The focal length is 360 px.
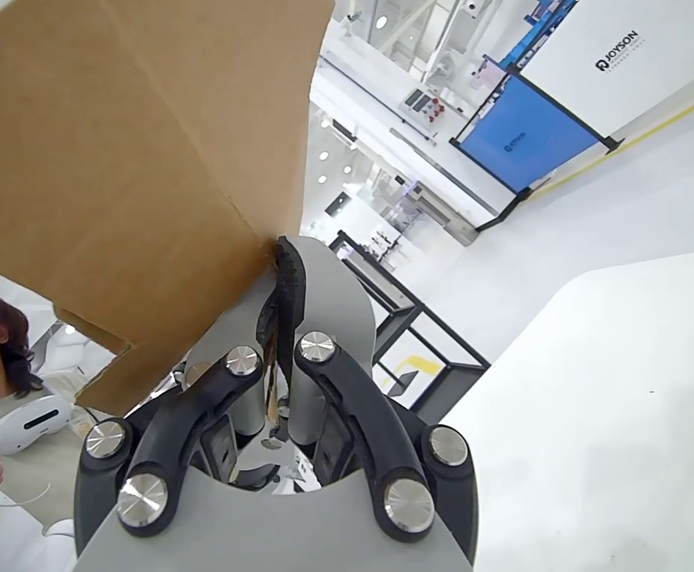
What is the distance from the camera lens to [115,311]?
0.250 feet

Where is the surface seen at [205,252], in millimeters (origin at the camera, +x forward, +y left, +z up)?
(90, 38, 8)

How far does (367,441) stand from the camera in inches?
2.81

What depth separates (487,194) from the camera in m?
3.599

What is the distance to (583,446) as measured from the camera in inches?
14.43

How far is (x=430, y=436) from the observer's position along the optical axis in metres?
0.078

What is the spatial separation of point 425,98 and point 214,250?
3.957m

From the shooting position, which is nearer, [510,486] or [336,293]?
[336,293]

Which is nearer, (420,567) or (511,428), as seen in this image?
(420,567)

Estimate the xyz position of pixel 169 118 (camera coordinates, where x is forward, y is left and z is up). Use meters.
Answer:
(0.067, 0.037, 0.034)

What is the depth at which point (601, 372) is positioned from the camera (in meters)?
0.419

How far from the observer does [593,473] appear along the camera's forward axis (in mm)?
337

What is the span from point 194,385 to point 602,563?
1.103 ft

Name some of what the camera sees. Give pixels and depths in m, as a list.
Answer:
- carton [92,96]: 0.053 m

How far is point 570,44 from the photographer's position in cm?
254.8

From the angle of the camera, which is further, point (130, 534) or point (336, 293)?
point (336, 293)

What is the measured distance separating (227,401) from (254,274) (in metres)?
0.047

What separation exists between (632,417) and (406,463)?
375 millimetres
